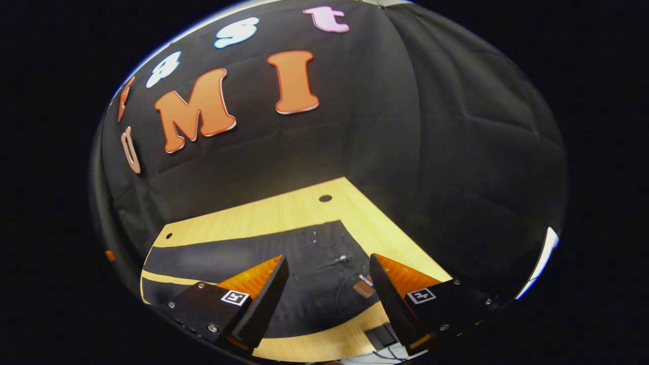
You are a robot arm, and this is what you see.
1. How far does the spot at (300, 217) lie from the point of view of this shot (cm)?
It's roughly 58 centimetres from the lens.
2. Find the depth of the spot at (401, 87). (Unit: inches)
I'd say 23 inches.
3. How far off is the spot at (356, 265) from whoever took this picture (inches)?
About 13 inches.
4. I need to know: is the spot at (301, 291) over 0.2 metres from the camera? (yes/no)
Yes
